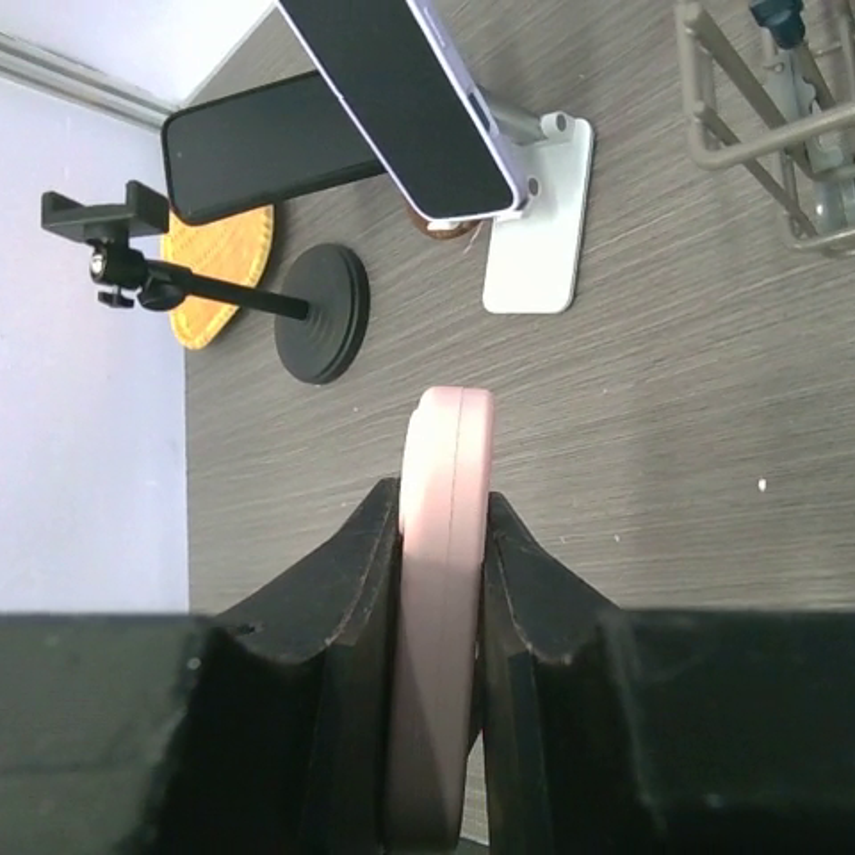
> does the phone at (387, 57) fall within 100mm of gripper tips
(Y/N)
N
